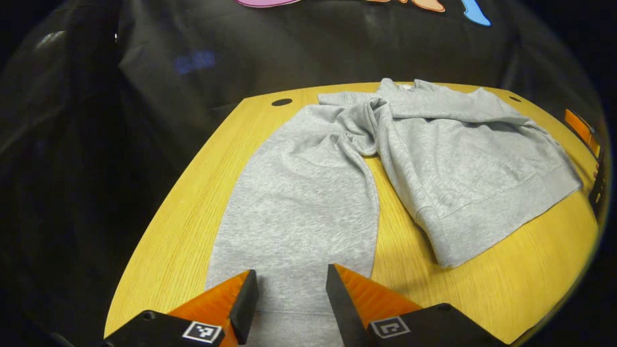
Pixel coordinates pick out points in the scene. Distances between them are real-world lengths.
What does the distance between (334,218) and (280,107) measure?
388 millimetres

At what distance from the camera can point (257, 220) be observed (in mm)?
195

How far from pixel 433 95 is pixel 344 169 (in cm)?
34.7

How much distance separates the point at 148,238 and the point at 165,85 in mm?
596

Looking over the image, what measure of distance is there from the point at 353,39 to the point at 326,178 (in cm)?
54.7

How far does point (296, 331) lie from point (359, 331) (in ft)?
0.209

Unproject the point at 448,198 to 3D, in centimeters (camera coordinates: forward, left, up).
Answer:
(17.2, -13.3, -2.6)

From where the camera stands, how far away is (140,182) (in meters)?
0.572

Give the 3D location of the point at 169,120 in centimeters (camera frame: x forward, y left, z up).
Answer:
(59.8, 46.7, 21.1)

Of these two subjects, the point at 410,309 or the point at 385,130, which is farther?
the point at 385,130

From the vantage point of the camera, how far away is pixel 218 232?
7.39 inches

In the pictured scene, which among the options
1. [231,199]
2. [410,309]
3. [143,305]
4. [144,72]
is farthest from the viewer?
[144,72]

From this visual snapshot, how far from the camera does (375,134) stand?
26.0 centimetres

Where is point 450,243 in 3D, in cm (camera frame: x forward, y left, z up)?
(13.9, -11.8, -6.2)

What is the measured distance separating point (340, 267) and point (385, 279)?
40 mm

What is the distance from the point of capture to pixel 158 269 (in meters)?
0.153

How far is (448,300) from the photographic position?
0.102 metres

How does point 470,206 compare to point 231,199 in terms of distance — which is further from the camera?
point 231,199

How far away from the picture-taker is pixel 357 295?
94mm

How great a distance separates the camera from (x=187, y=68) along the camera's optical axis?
1.707ft

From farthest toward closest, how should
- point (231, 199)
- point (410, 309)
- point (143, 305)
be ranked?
1. point (231, 199)
2. point (143, 305)
3. point (410, 309)

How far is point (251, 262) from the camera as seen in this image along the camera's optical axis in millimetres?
159

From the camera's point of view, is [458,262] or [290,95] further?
[290,95]
